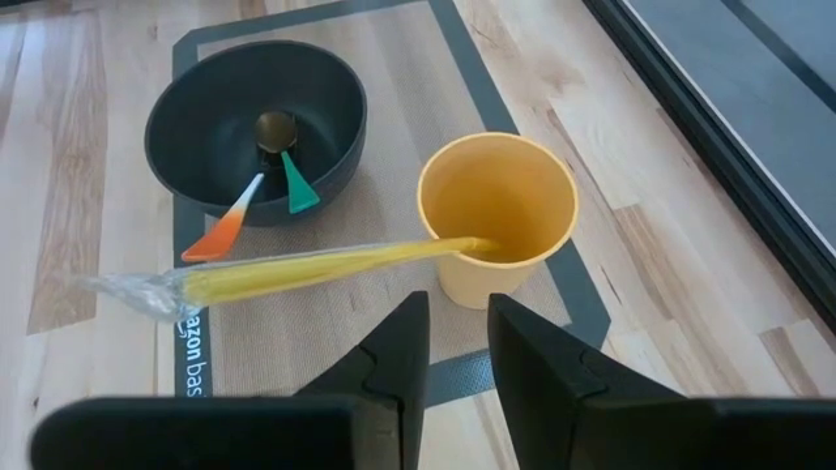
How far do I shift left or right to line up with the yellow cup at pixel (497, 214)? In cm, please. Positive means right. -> 4.0
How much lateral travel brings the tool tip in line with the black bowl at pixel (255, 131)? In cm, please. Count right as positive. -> -14.2
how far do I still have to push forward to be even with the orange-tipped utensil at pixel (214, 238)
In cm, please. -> 10.4
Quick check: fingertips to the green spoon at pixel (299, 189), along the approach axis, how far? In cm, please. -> 14.4
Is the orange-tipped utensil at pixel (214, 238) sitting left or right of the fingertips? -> left
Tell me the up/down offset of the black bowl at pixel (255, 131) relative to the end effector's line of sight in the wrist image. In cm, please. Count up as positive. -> 1.7
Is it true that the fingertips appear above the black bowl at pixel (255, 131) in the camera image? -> no
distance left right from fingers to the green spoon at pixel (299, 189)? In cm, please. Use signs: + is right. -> -8.1
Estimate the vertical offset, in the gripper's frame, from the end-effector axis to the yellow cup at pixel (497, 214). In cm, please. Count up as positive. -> -2.9
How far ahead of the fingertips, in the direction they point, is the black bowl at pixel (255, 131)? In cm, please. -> 24.7
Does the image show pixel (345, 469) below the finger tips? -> yes
